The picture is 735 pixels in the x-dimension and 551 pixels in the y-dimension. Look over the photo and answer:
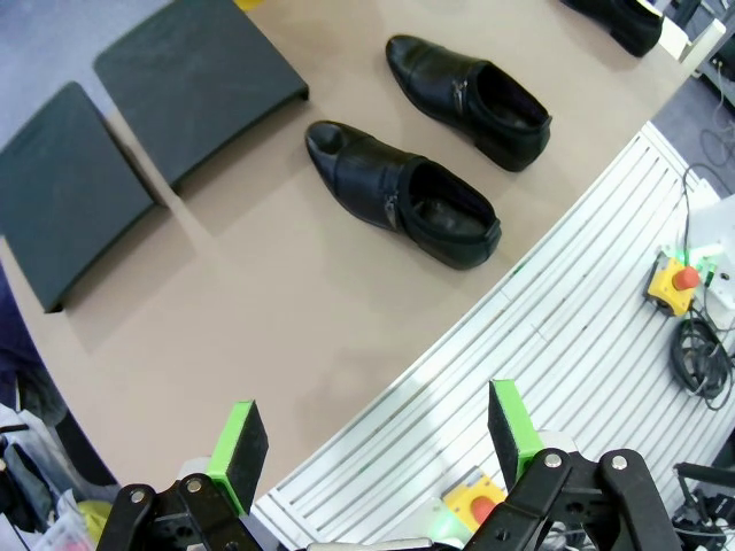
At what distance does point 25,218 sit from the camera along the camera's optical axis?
418mm

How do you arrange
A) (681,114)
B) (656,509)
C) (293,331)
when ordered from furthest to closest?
(681,114) → (293,331) → (656,509)

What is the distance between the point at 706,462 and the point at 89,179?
114.6 centimetres

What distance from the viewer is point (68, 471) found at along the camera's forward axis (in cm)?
115.8

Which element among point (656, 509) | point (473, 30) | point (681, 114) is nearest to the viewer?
point (656, 509)

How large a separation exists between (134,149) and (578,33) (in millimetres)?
758

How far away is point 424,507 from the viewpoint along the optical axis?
577 mm

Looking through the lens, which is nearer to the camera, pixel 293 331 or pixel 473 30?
pixel 293 331

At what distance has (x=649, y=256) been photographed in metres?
0.650

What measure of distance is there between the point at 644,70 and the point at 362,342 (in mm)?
692

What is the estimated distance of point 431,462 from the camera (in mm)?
592

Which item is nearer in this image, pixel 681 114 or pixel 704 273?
pixel 704 273

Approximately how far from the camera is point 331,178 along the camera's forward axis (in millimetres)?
498

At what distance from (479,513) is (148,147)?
2.114 feet

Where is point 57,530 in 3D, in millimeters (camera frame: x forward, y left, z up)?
(1059, 1207, -955)

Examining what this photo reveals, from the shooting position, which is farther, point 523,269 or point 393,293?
point 523,269

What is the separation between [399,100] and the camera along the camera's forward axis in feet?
1.789

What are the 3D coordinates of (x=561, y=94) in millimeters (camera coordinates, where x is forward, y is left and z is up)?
(555, -293, 292)

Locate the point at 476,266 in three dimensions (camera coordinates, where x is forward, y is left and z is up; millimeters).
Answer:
(460, -118, 18)

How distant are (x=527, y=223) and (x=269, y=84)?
376 mm

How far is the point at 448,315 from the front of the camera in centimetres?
49.3

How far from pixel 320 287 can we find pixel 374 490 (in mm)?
330

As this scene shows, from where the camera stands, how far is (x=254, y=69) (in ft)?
1.537
